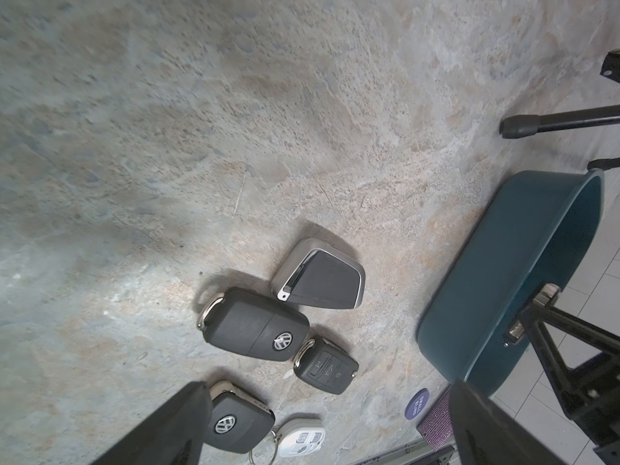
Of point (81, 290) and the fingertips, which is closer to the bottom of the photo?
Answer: the fingertips
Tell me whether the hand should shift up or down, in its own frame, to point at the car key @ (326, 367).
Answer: down
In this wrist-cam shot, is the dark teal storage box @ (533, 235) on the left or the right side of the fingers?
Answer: right
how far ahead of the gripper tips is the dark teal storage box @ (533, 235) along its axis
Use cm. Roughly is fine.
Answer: about 15 cm
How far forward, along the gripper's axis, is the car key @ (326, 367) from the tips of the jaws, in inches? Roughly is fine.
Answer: about 3 in
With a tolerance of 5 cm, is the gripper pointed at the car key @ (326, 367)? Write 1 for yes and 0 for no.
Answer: 0
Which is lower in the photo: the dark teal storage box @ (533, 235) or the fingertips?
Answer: the fingertips
